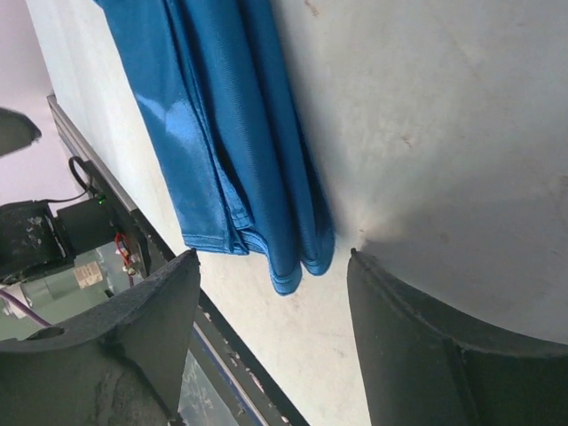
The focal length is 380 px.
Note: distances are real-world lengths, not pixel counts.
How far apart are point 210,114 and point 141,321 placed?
12.6 centimetres

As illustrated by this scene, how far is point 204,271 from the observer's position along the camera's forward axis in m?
0.313

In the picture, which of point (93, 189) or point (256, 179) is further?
point (93, 189)

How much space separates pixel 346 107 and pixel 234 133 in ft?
0.158

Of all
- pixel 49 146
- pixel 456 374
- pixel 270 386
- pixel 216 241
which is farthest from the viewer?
pixel 49 146

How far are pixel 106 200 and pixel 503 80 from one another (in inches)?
18.85

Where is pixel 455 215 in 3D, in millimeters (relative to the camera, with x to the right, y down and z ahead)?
(49, 1, 111)

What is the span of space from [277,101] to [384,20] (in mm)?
47

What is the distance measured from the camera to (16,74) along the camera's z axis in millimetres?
607

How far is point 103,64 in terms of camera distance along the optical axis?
0.328 meters

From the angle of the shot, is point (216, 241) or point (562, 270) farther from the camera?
point (216, 241)

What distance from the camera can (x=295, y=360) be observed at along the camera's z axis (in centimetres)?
23.6

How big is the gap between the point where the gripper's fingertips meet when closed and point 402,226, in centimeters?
5.0

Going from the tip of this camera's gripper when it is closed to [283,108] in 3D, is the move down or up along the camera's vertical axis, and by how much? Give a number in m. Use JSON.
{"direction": "up", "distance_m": 0.055}

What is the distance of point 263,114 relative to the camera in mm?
141

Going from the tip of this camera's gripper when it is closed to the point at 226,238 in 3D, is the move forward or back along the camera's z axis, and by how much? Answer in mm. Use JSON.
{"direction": "forward", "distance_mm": 68}

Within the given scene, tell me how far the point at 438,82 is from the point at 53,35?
493 millimetres

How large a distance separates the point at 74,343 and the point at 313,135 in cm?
10.8

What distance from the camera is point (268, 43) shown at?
0.136 metres

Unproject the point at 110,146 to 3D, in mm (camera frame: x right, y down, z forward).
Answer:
(-191, -73, 415)

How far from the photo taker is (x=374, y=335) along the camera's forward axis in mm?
108

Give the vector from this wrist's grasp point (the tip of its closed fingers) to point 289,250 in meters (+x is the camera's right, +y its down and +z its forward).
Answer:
(0.007, -0.002, 0.002)

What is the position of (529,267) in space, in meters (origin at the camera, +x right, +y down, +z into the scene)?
(0.063, 0.014, 0.099)

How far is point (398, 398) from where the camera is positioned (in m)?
0.088

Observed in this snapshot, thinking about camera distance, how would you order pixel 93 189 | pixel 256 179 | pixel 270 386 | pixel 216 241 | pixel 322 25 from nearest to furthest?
pixel 322 25 → pixel 256 179 → pixel 216 241 → pixel 270 386 → pixel 93 189

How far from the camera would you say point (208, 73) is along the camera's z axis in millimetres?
179

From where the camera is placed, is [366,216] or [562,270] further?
[366,216]
